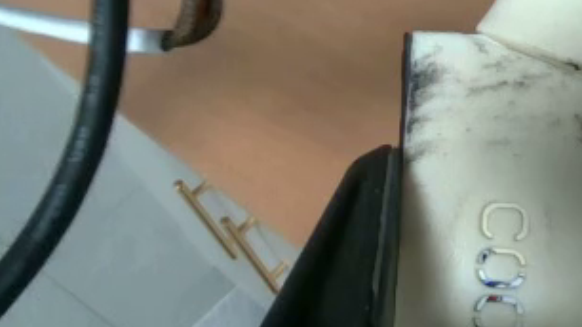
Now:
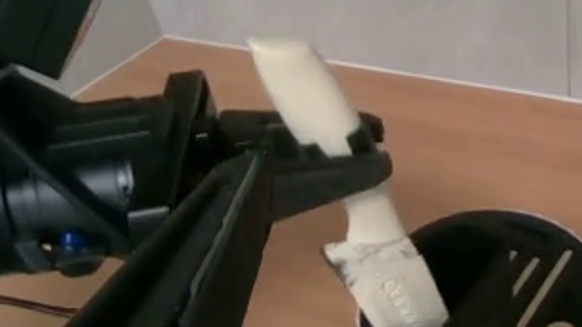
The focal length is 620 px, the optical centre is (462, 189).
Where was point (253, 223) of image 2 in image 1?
on the gripper
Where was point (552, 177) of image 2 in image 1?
out of view
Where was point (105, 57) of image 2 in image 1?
out of view
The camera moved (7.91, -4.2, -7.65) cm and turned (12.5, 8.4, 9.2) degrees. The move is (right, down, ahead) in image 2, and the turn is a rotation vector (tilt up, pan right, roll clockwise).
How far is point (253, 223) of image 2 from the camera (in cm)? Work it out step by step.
In image 1: it moves with the camera, so can't triangulate
Estimated depth ≈ 11.4 cm
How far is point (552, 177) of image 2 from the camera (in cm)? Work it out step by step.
In image 1: out of view, so can't triangulate
Estimated depth ≈ 76.7 cm
